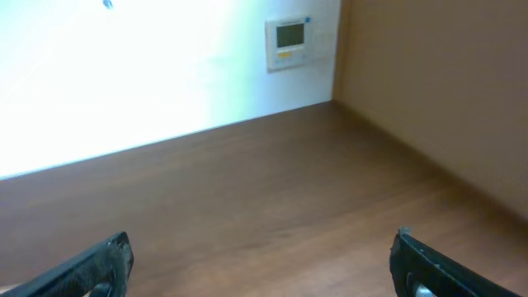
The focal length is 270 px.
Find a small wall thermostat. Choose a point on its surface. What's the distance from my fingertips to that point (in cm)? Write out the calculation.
Where the fingertips would meet: at (261, 245), depth ≈ 9.5 cm
Small wall thermostat: at (288, 41), depth ≈ 72.2 cm
Ahead = object depth - fingertip depth = 72.2 - 9.5 = 62.7 cm
Right of the fingertips ≈ 7.2 cm
Down from the fingertips ≈ -32.1 cm
Straight-line distance = √(ahead² + right² + down²) = √(62.7² + 7.2² + (-32.1)²) = 70.8 cm
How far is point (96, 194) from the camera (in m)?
0.561
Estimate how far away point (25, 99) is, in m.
0.568
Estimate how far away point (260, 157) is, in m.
0.643
